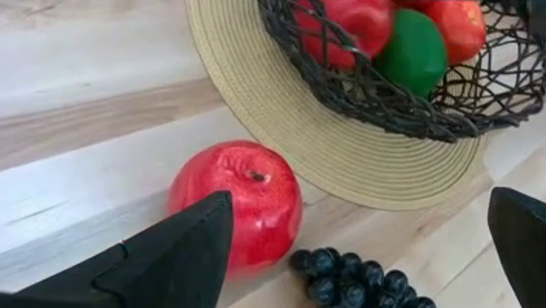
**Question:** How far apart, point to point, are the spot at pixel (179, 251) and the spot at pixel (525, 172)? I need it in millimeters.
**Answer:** 528mm

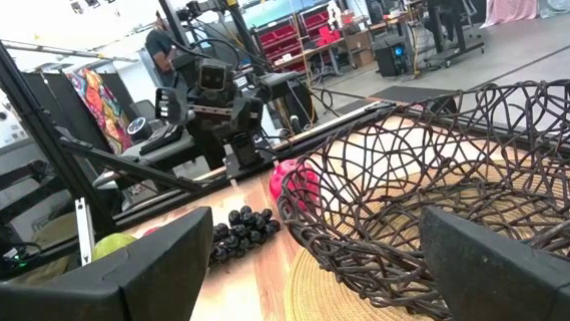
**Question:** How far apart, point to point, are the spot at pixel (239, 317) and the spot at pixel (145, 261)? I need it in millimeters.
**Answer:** 327mm

